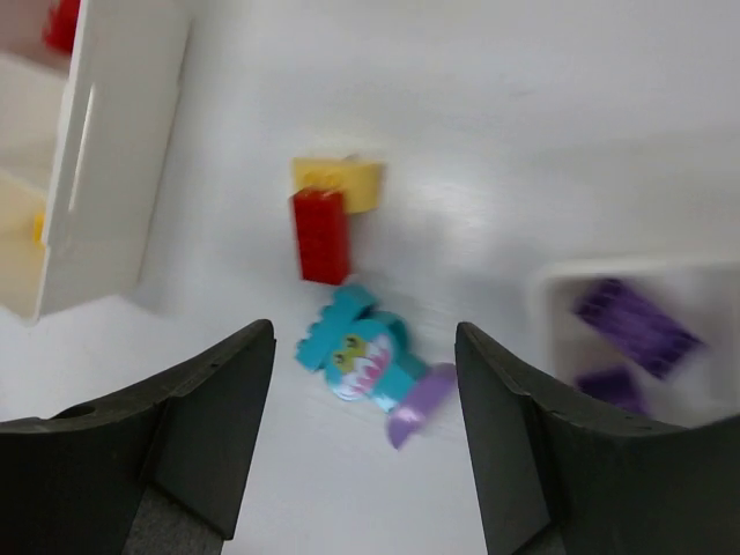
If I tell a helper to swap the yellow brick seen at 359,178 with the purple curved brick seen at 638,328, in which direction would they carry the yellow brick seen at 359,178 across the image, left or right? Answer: right
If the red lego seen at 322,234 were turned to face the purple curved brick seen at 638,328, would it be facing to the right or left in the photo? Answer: right
